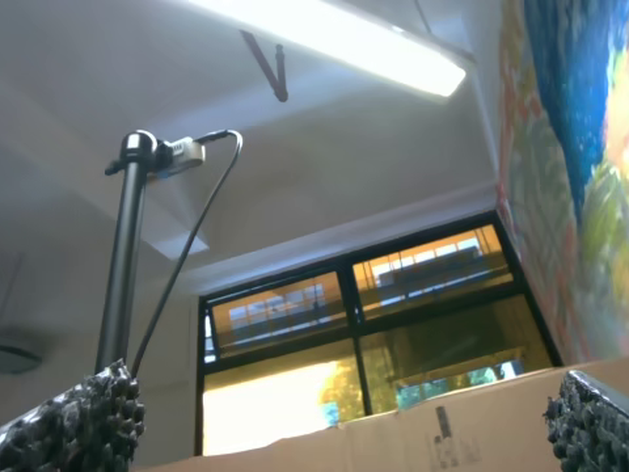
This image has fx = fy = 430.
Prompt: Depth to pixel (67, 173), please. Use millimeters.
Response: Looks like 2861 millimeters.

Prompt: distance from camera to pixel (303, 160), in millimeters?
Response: Pixel (303, 160) sits about 2933 millimeters away.

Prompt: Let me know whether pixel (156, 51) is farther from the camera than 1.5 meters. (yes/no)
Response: yes

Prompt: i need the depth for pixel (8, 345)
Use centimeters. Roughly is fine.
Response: Pixel (8, 345) sits about 421 centimeters away.

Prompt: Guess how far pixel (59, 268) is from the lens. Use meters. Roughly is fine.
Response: Roughly 3.85 meters from the viewpoint.

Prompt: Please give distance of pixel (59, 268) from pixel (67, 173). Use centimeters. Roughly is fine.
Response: About 134 centimeters.

